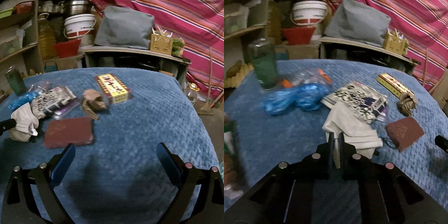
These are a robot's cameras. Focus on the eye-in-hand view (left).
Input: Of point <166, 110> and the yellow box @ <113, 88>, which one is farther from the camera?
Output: The yellow box @ <113, 88> is more distant.
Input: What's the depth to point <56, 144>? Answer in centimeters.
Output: Looks like 14.6 cm.
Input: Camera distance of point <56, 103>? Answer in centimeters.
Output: That's 20.5 cm.
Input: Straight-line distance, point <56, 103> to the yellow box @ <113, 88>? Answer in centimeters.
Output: Just about 13.6 cm.
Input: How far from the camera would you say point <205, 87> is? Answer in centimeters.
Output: It's about 88.6 cm away.
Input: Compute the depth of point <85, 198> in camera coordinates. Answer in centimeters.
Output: The camera is 9.4 cm from point <85, 198>.
